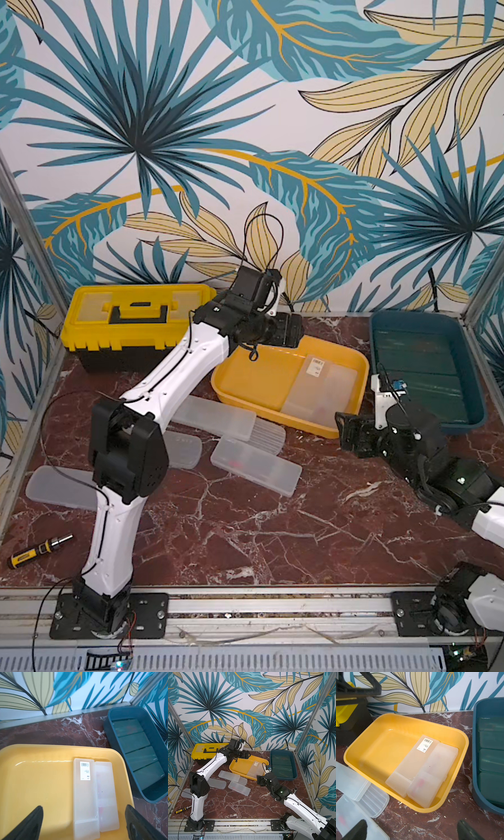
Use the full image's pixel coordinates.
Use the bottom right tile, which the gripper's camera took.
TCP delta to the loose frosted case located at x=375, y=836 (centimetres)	left 8.8, then down 17.5, then forward 9.5
